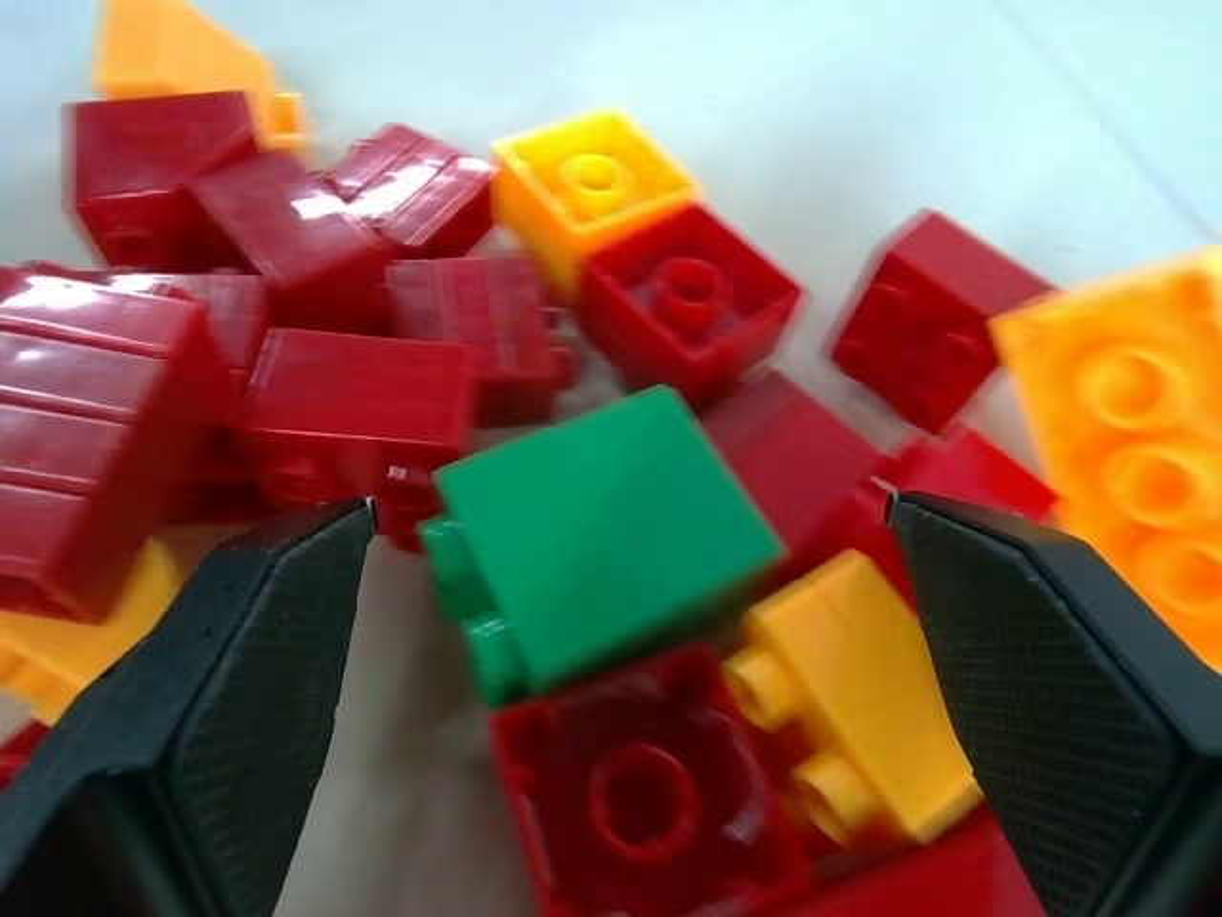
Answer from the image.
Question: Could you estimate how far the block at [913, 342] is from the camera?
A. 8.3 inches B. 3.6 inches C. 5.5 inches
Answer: C

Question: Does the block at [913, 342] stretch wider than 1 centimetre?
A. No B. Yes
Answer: B

